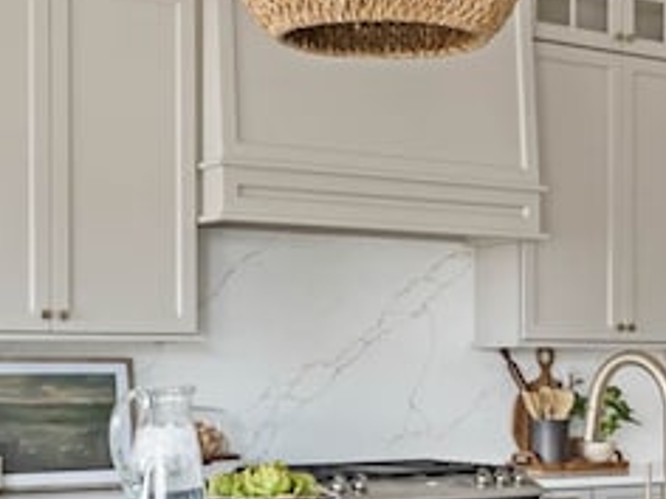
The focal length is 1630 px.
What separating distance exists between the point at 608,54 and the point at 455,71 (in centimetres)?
73

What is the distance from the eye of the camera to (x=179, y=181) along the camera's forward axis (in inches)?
191

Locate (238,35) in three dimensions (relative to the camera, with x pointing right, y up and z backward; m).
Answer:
(-0.27, 0.62, -4.90)

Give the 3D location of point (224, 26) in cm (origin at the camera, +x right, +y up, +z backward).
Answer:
(-31, 64, -488)

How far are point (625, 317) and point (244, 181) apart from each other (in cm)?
161

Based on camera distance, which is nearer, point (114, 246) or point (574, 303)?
point (114, 246)

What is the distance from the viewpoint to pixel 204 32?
4.90 metres

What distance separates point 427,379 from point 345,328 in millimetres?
378

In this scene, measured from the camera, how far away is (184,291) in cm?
484

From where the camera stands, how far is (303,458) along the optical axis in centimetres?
538

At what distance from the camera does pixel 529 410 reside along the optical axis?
5.73 meters

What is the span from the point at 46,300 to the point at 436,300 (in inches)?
62.0

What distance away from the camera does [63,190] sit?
184 inches

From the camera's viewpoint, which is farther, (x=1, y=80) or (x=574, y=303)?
(x=574, y=303)

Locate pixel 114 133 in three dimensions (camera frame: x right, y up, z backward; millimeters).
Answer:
(-610, 322, -4756)

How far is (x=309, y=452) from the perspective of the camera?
539cm

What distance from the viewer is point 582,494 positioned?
5359 mm

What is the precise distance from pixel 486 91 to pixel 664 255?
99 cm

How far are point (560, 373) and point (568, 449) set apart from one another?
372mm

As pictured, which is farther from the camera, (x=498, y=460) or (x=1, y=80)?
(x=498, y=460)

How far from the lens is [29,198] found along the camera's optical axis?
4.61 metres
